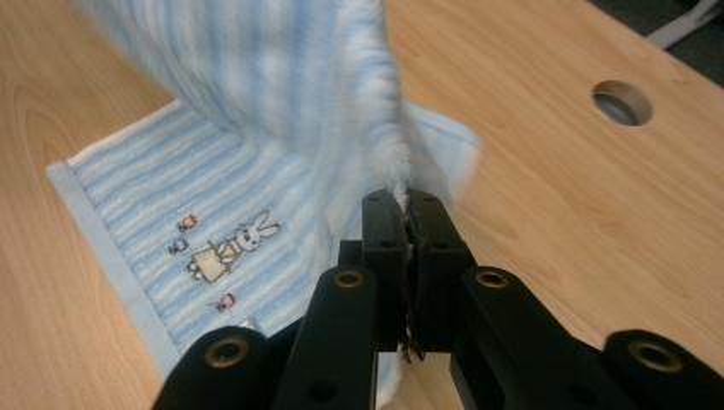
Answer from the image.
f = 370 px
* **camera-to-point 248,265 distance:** 23.5 centimetres
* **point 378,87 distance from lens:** 14.1 centimetres
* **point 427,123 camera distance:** 28.7 centimetres
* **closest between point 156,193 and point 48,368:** point 48,368
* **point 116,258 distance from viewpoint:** 23.3 centimetres
